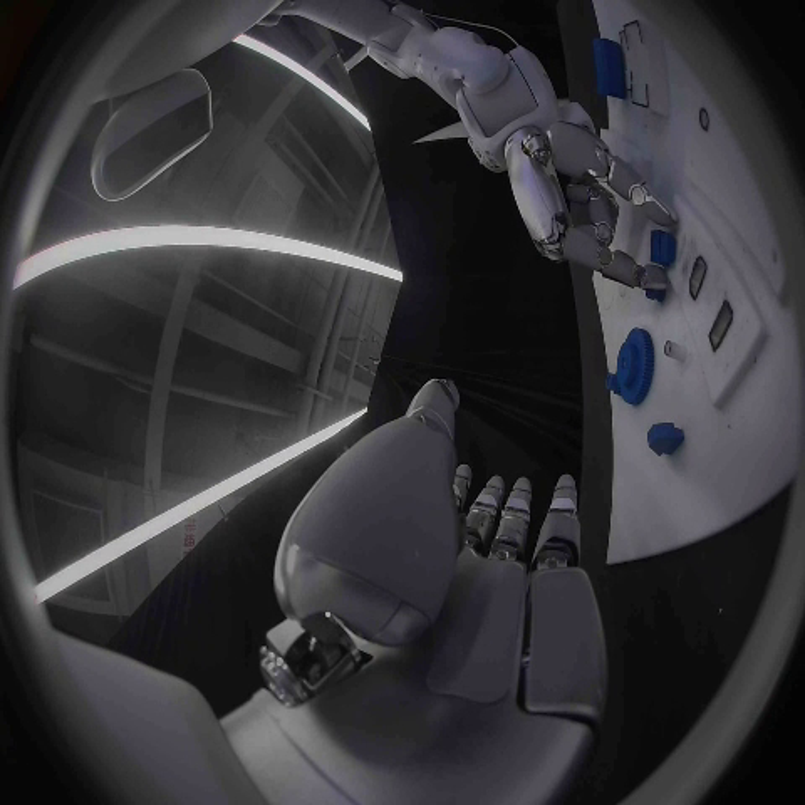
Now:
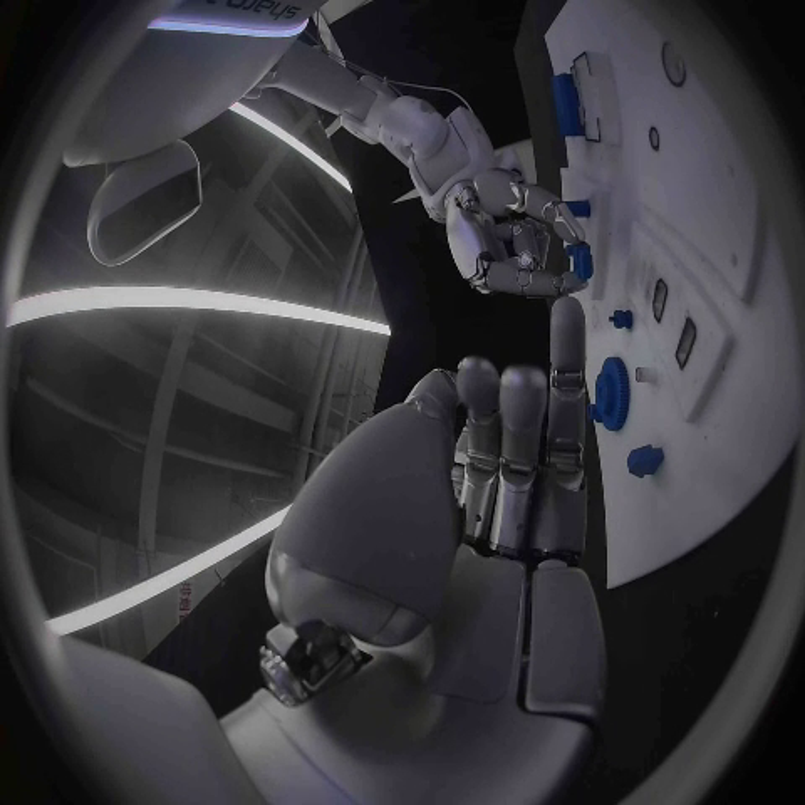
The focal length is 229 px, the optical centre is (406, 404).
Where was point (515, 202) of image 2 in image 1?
moved
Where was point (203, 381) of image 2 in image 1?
[209, 320]
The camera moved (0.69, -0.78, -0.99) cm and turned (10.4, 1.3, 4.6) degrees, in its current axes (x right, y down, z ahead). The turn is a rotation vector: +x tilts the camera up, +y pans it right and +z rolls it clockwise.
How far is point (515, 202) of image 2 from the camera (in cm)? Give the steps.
In image 1: it moved, so can't triangulate
Estimated depth ≈ 16.4 cm
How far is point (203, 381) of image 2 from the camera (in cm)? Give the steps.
In image 1: (209, 320)
Lens distortion: too large to triangulate
Estimated depth ≈ 154.5 cm
